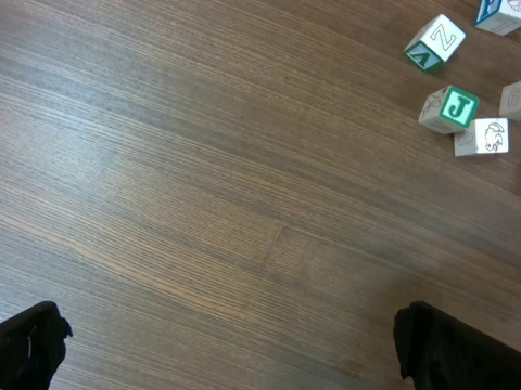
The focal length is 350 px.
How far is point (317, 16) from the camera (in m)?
0.33
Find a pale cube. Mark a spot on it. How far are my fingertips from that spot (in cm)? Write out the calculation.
Where the fingertips would meet: pixel (231, 320), depth ≈ 9.5 cm
Pale cube: pixel (441, 37), depth ≈ 30.5 cm
Ahead = object depth − fingertip depth = 30.5 − 9.5 = 21.0 cm
Right of the fingertips ≈ 18.1 cm
Down from the fingertips ≈ -17.2 cm
Total distance = √(ahead² + right² + down²) = √(21.0² + 18.1² + (-17.2)²) = 32.6 cm
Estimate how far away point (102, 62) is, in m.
0.31
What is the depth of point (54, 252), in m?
0.31
